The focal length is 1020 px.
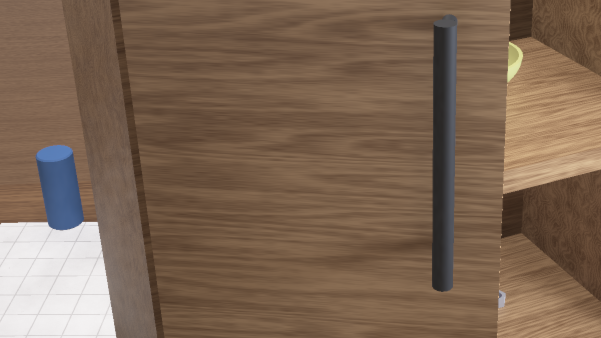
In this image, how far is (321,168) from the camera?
1.794 feet

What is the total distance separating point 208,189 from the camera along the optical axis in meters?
0.567

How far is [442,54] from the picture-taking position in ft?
1.527

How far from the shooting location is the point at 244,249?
0.581 metres

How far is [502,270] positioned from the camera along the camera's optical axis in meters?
0.941

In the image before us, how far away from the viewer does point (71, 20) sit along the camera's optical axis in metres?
0.709

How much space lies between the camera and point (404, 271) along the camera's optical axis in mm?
567

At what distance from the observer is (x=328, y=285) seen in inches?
22.89

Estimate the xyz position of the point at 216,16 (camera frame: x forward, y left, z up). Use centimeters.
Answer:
(51.8, 4.2, 7.7)

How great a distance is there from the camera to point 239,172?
0.558m
